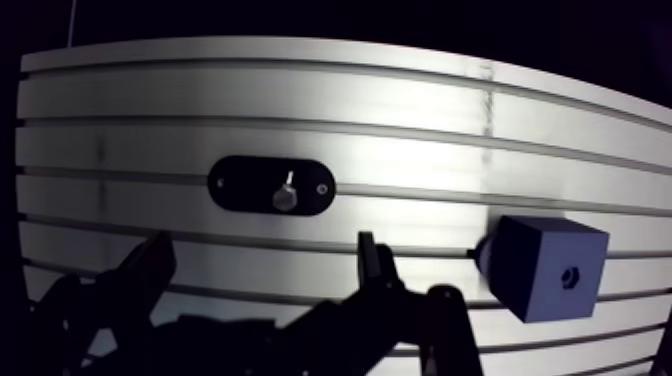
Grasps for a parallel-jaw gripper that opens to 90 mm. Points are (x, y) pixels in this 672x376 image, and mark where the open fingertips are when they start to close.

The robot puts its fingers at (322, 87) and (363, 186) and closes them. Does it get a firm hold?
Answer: No

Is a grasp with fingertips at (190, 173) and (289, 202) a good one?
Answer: No

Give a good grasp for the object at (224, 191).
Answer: [[269, 225], [273, 145]]

